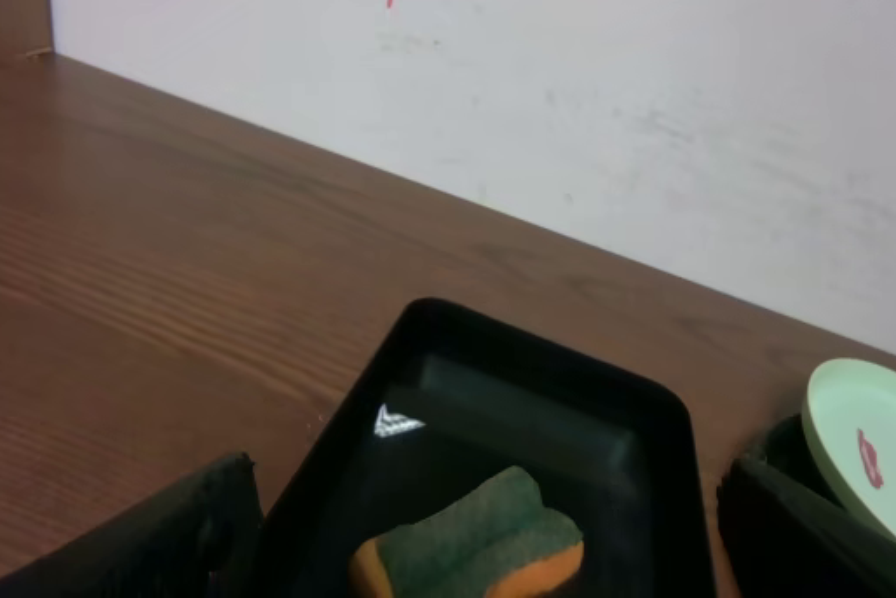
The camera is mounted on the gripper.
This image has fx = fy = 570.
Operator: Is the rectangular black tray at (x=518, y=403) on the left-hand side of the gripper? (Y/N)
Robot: N
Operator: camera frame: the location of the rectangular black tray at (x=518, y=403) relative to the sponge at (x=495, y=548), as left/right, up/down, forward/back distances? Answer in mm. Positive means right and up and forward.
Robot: +16, +35, +127
